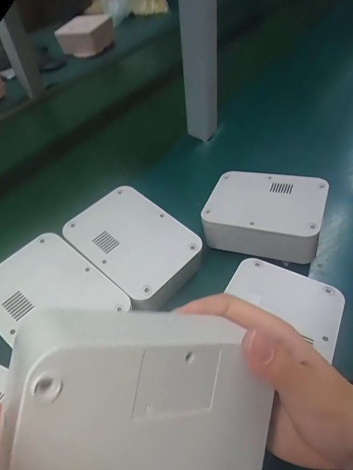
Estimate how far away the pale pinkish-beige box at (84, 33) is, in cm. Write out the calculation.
Opposite edges: (54, 35), (113, 35)
Real size ≈ 16.1 cm
Size in pixels = 113 − 54 = 59 px
Focal length ≈ 340 px
Distance from the camera = focal length × real size / size in pixels = 340 × 16.1 / 59 = 92.8 cm
